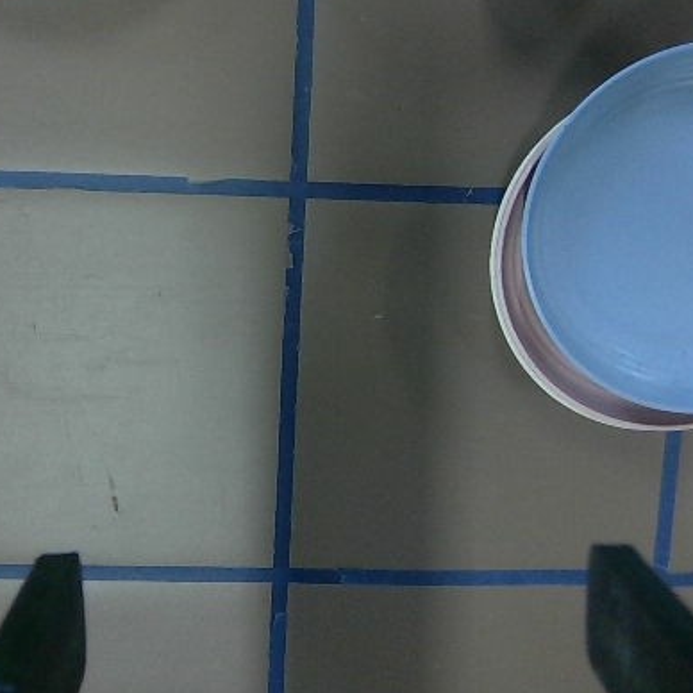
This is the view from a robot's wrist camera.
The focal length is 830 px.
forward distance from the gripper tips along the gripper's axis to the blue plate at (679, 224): 34 centimetres.
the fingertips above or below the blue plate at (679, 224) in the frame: Below.
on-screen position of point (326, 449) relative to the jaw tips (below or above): Above.
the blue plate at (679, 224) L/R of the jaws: Right.
